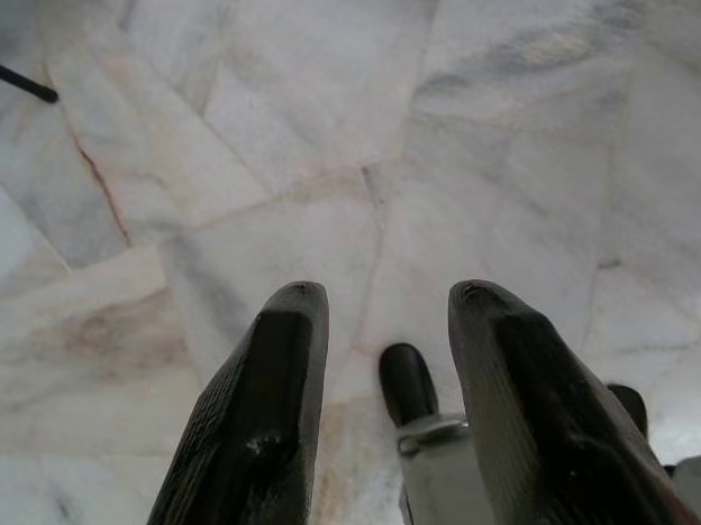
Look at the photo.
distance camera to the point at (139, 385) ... 68.6 cm
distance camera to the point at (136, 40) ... 82.6 cm
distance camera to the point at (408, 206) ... 70.1 cm
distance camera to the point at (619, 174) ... 68.5 cm
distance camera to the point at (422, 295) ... 67.3 cm
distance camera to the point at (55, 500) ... 66.9 cm
